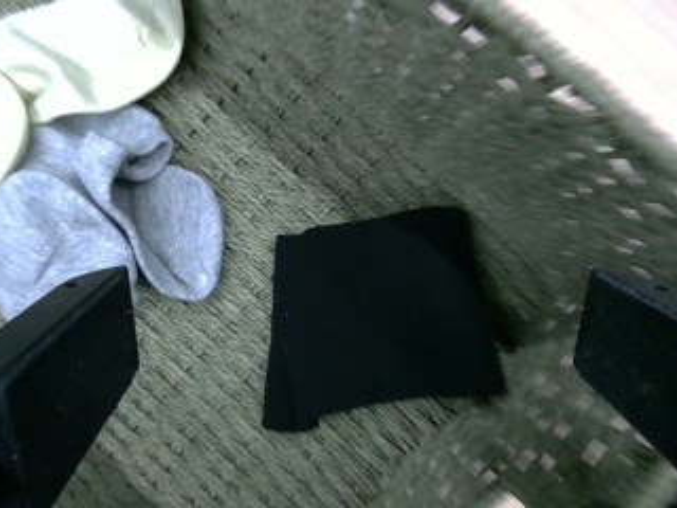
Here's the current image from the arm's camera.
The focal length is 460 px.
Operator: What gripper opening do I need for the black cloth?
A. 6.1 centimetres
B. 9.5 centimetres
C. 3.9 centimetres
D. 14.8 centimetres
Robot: B. 9.5 centimetres
